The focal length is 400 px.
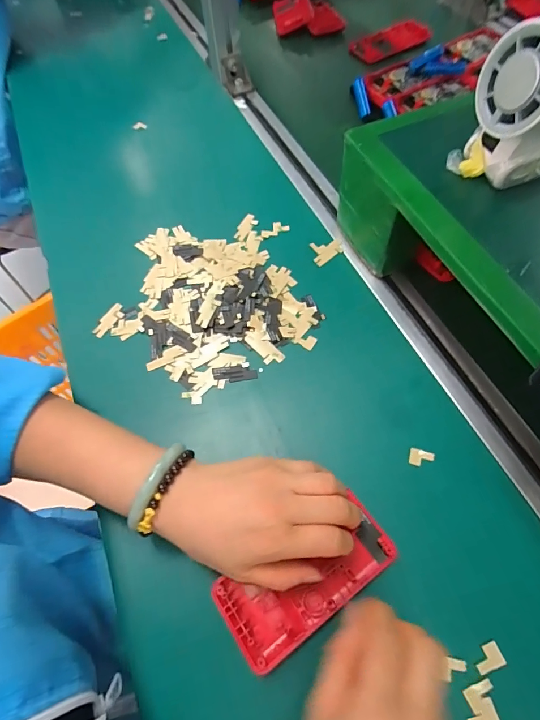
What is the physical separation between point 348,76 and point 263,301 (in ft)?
1.498

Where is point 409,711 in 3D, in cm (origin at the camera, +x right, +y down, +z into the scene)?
(6.5, 16.5, 18.9)

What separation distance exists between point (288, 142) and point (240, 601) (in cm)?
51.1

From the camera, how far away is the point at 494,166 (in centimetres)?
30.0

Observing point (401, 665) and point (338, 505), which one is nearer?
point (401, 665)

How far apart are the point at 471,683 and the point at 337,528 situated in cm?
12.6

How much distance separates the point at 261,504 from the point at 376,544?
10.0cm

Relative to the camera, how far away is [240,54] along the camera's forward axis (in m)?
0.565

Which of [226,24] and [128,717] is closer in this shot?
[128,717]

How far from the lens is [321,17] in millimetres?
647

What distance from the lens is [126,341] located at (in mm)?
395

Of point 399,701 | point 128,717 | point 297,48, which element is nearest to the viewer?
point 399,701

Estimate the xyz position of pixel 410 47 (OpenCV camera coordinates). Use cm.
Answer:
(21.6, -48.2, 62.2)

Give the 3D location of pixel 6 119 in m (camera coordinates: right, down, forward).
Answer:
(-0.432, -0.395, 0.662)

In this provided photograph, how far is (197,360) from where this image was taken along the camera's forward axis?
0.376 m

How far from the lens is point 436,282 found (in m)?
0.405

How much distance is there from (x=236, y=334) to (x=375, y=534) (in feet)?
0.683

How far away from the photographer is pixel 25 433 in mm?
278

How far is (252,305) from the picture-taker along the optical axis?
1.316ft

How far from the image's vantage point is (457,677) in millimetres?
258

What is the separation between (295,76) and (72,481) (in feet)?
2.132

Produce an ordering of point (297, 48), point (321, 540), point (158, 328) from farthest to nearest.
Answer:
point (297, 48) > point (158, 328) > point (321, 540)
